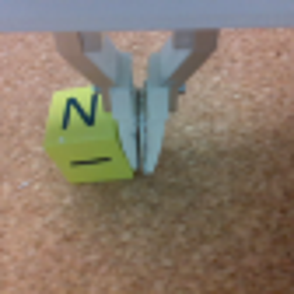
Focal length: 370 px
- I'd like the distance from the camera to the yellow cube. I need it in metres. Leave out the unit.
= 0.176
